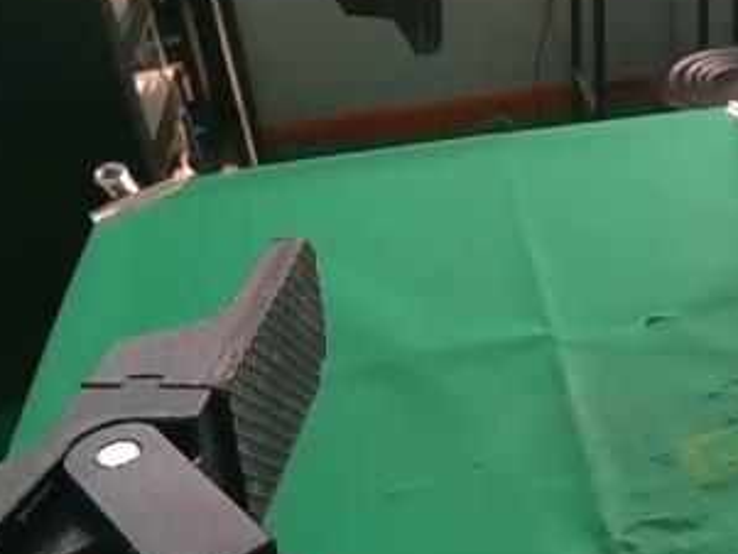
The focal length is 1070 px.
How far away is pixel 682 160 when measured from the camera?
85.5 centimetres

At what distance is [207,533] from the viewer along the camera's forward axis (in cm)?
9.6

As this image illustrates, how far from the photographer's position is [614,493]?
591 mm

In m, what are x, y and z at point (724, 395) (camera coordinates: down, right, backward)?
(0.074, 0.217, -0.632)

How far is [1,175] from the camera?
1.996 metres

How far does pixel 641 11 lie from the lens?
8.270 ft

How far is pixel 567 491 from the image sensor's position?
601 millimetres

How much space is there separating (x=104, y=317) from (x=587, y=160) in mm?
390

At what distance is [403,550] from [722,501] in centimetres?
17.5

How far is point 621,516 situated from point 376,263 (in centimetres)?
30.1

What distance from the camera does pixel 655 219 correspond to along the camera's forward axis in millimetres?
793

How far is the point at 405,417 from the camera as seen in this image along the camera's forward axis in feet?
2.206

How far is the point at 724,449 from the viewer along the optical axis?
59.9 cm

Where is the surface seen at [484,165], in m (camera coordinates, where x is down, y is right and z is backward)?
(-0.094, 0.098, -0.898)

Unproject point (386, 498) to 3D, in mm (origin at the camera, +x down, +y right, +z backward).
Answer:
(125, 13, -625)

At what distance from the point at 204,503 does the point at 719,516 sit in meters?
0.518
